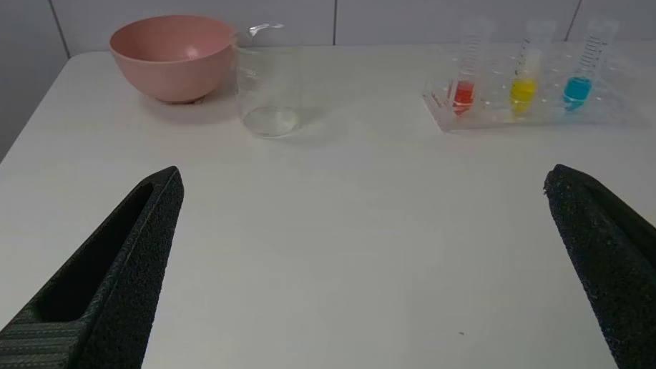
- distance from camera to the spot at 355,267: 389 mm
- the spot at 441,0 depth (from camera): 715 mm
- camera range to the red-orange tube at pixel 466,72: 533 mm
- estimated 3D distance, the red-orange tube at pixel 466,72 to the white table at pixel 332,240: 267 mm
